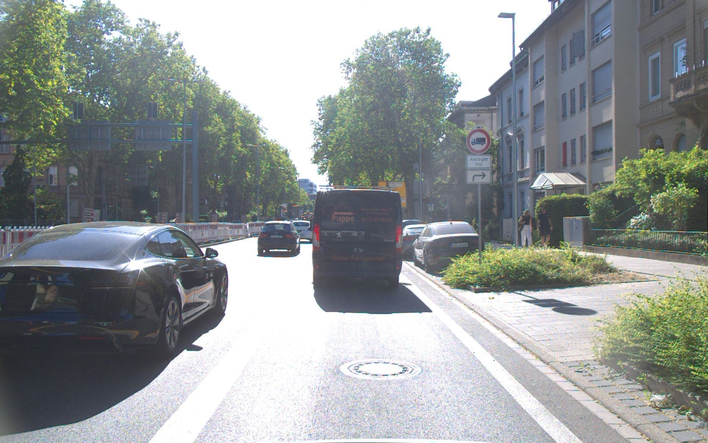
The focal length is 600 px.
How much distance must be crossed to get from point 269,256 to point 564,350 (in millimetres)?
19699

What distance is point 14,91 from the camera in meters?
31.4

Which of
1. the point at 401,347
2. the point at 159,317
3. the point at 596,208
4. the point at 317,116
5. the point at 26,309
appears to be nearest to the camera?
the point at 26,309

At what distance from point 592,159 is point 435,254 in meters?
17.4

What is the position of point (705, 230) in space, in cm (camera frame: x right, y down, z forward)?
(1063, 37, 1829)

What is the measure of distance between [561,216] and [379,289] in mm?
16227

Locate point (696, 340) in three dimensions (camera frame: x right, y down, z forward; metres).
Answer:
(2.79, 0.96, 4.93)

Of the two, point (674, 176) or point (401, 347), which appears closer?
point (401, 347)

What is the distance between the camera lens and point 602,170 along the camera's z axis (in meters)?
29.8

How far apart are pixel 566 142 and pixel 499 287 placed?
2613 centimetres

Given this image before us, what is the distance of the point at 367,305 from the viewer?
1098 cm

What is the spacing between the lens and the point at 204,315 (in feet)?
27.7

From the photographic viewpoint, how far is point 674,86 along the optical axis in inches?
880

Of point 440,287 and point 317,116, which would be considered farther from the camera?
point 317,116

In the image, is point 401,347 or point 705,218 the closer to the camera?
point 401,347

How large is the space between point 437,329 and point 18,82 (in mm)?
29075

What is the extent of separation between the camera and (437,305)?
1095 cm

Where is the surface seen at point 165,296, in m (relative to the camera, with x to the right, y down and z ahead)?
(-2.13, 0.82, 6.52)

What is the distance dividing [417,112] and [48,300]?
4675cm

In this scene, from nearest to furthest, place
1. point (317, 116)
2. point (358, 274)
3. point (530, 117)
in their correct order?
point (358, 274), point (530, 117), point (317, 116)

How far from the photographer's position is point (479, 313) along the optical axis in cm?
1008

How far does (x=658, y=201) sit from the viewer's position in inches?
716

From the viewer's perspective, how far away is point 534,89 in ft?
132
